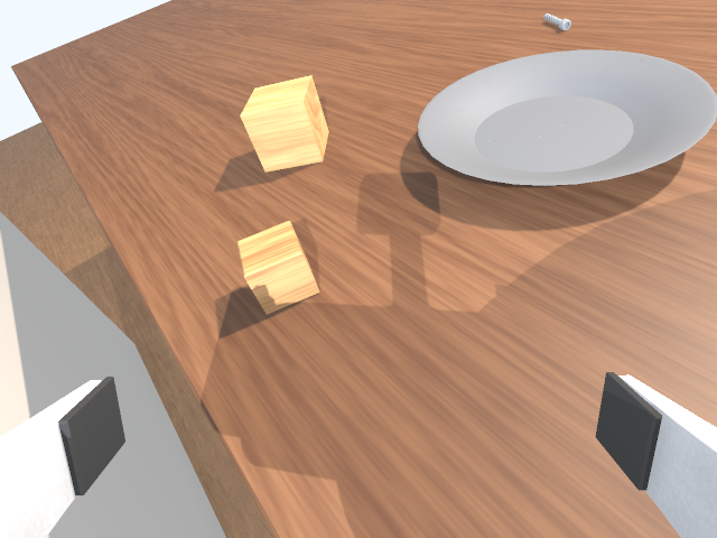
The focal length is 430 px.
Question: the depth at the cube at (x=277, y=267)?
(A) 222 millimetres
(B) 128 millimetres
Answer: A

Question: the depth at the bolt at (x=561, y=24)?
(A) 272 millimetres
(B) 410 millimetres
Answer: B

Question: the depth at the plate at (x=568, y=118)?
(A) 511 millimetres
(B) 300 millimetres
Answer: B

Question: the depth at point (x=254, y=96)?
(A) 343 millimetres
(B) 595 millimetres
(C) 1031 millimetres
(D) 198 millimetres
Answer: A

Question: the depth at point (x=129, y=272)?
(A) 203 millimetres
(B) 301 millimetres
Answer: B

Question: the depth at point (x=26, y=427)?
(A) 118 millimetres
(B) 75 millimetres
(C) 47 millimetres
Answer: B

